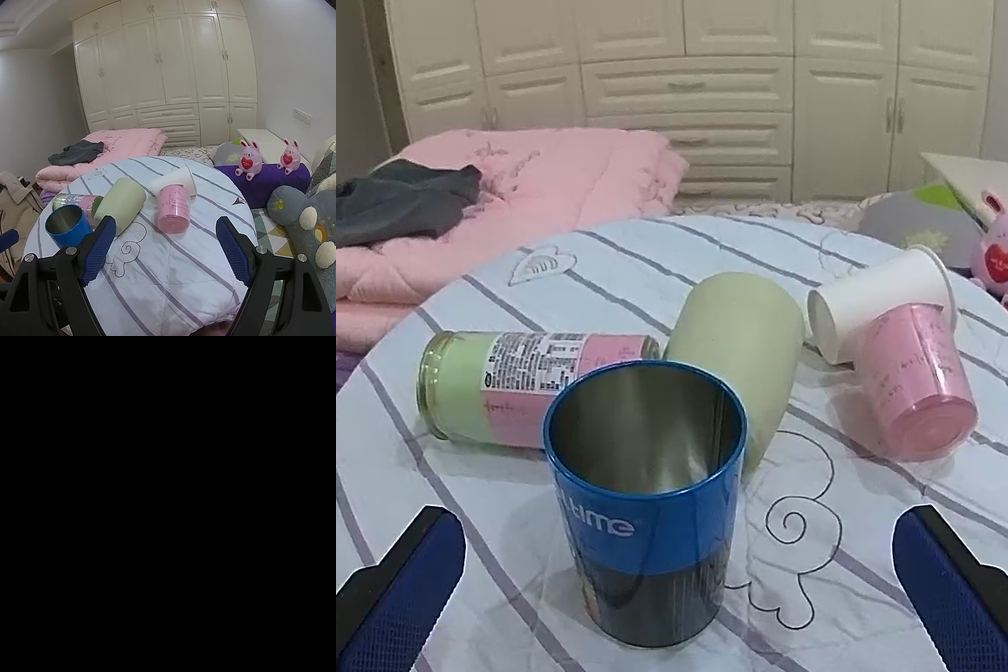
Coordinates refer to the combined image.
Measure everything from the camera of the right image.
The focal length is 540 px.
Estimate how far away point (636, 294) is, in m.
0.442
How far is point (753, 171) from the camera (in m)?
2.017
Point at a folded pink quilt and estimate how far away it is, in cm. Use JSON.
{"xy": [513, 204], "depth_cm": 109.0}
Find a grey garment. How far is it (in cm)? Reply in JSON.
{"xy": [382, 213], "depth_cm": 96.9}
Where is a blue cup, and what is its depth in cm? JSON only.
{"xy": [649, 510], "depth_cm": 15.2}
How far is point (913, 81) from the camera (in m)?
1.714
